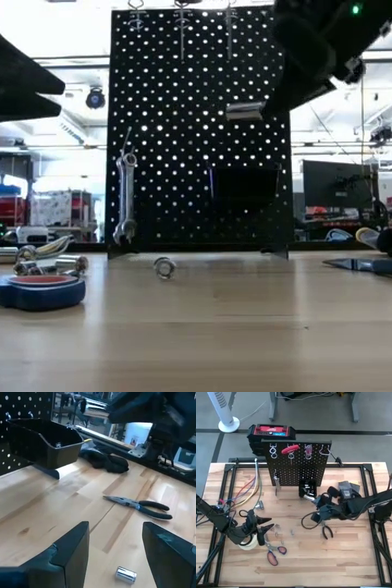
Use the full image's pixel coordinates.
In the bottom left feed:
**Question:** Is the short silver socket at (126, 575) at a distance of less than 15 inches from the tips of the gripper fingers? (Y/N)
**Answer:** Y

